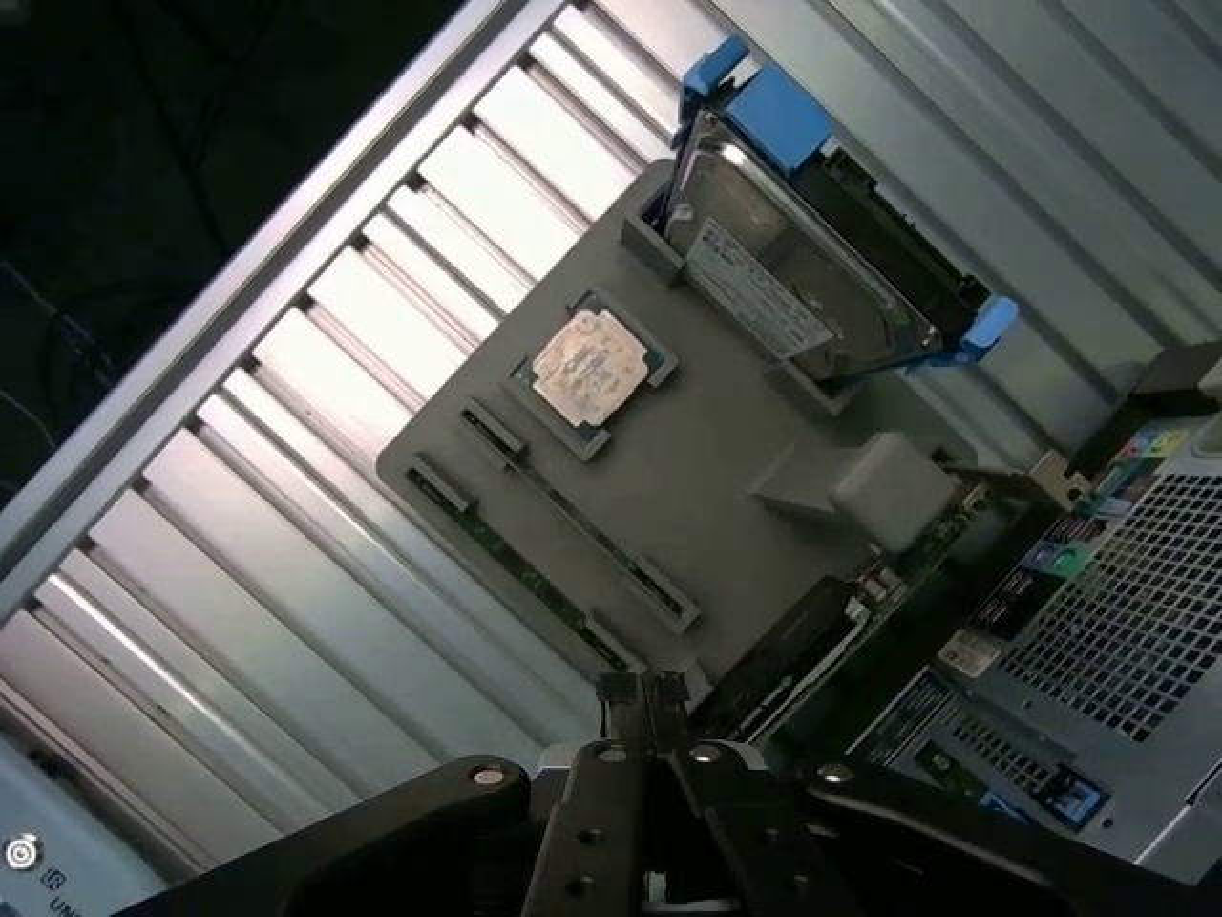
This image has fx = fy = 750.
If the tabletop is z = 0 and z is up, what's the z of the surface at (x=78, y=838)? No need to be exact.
0.04 meters.
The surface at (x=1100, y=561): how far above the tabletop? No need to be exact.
0.06 meters.
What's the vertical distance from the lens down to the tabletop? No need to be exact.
0.37 meters.
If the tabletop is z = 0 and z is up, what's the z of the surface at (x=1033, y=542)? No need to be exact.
0.02 meters.
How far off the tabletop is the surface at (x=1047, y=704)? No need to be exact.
0.10 meters.
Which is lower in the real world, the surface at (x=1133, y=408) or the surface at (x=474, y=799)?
The surface at (x=1133, y=408).
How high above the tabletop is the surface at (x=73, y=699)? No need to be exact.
0.00 meters.
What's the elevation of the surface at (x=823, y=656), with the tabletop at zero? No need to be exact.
0.08 meters.
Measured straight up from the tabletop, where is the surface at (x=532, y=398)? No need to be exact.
0.02 meters.
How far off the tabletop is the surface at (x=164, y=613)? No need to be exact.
0.00 meters.
